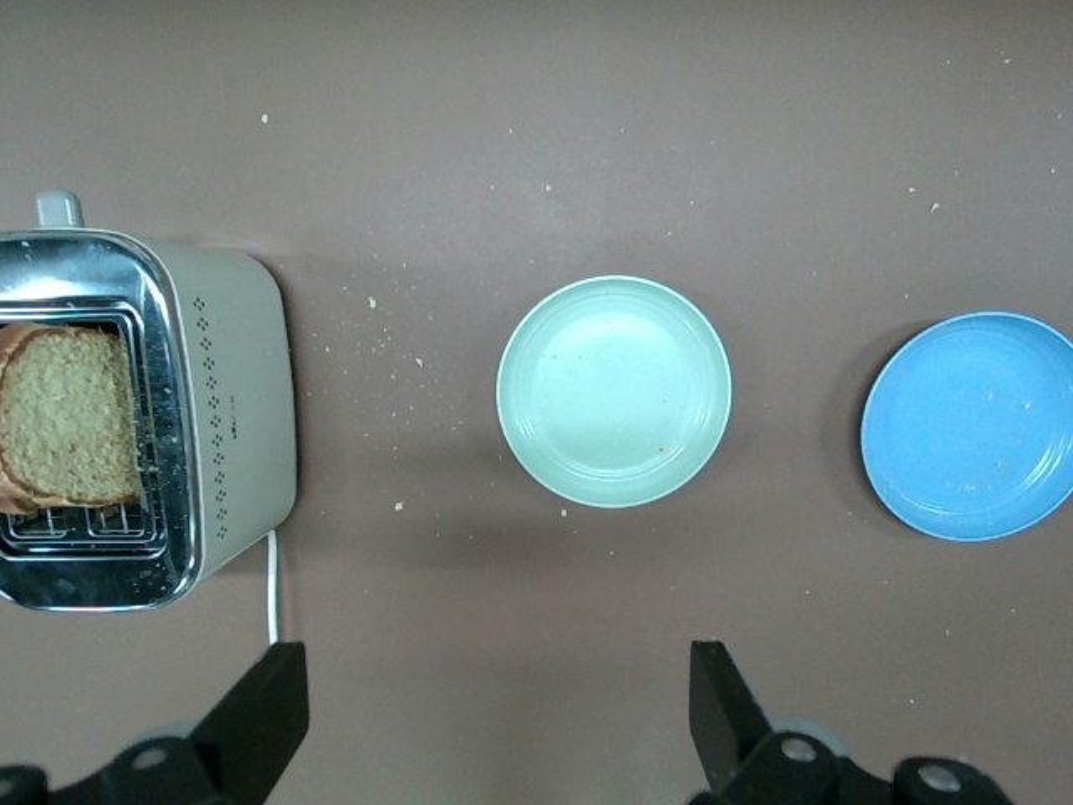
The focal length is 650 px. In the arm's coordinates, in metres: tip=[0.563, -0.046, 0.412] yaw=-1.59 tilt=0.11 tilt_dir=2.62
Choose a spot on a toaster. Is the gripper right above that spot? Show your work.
Toaster: pixel (235, 421)
Going straight down, the gripper lands at: (554, 395)
Gap right in the image ≈ -0.226 m
Gap up in the image ≈ 0.003 m
Image right, in the arm's axes = (cos(yaw), sin(yaw)) = (cos(-1.59), sin(-1.59)) = (-0.019, -1.000)
Image up, in the arm's axes = (-sin(yaw), cos(yaw)) = (1.000, -0.019)
Move = gap right × image right + gap up × image up = -0.226 × (-0.019, -1.000) + 0.003 × (1.000, -0.019) = (0.007, 0.226) m
Goal = tip + move = (0.563, -0.046) + (0.007, 0.226) = (0.570, 0.180) m
Distance to move = √(0.007² + 0.226²) = 0.226 m
Lined up (within 0.02 m)? 0.226 ≥ 0.02, so no
